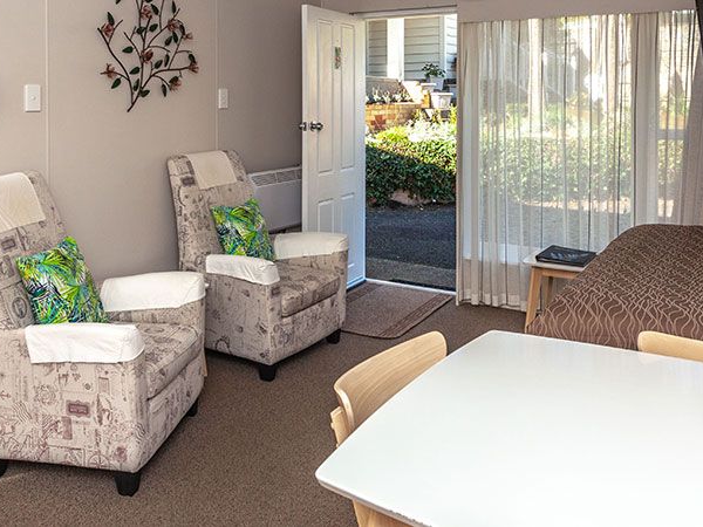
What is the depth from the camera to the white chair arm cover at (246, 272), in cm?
417.2
